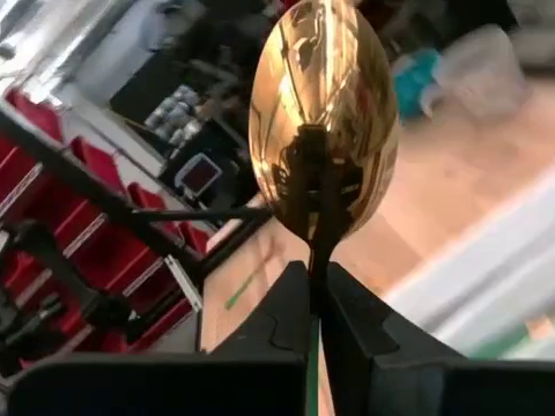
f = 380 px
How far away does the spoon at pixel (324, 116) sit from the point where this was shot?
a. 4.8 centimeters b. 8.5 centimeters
b. 8.5 centimeters
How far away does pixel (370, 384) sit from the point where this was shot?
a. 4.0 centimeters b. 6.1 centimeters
b. 6.1 centimeters
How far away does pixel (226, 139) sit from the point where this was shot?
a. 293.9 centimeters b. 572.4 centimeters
a. 293.9 centimeters
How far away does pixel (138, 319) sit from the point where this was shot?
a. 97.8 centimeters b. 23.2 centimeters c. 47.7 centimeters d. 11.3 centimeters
a. 97.8 centimeters
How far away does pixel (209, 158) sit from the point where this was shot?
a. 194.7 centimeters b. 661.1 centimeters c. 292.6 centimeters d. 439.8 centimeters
c. 292.6 centimeters
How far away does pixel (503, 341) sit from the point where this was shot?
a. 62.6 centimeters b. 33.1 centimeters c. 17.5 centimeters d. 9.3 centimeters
b. 33.1 centimeters
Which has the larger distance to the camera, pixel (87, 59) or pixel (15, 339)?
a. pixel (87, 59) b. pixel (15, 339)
a. pixel (87, 59)
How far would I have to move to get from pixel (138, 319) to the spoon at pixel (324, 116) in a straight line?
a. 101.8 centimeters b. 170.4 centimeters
a. 101.8 centimeters
